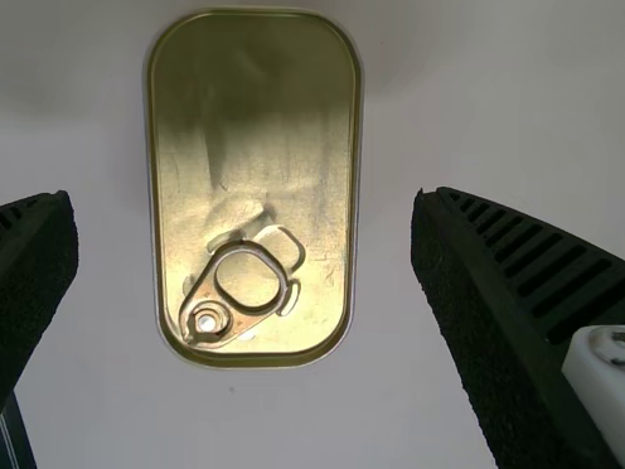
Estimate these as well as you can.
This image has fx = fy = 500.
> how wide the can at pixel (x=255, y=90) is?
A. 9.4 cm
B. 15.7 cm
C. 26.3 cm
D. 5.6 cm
D.
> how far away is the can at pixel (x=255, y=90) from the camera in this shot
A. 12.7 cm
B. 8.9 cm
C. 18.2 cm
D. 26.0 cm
A.
